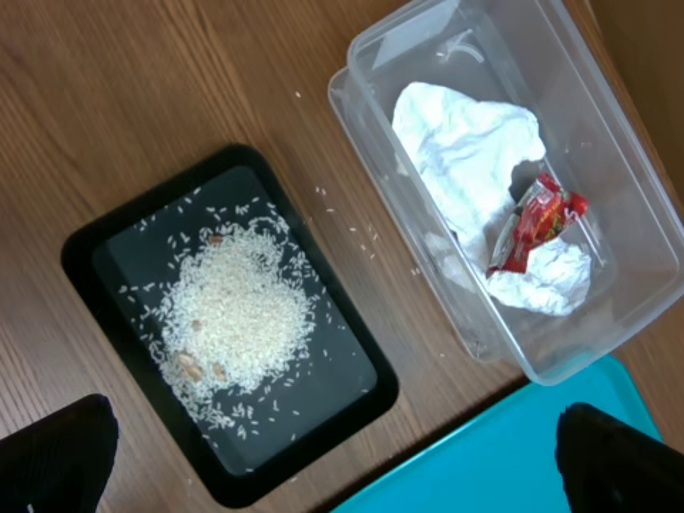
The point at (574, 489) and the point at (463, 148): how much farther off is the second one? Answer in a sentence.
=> That's about 344 mm.
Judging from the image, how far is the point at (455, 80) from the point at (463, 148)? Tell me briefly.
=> About 83 mm apart.
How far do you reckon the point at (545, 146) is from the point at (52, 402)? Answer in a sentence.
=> That's roughly 524 mm.
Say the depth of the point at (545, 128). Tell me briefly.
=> Estimated at 468 mm.
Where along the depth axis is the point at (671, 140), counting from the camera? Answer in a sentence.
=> I'd estimate 499 mm.
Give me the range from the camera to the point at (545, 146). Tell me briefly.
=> Maybe 474 mm.
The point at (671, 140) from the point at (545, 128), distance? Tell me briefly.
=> Somewhere around 155 mm.
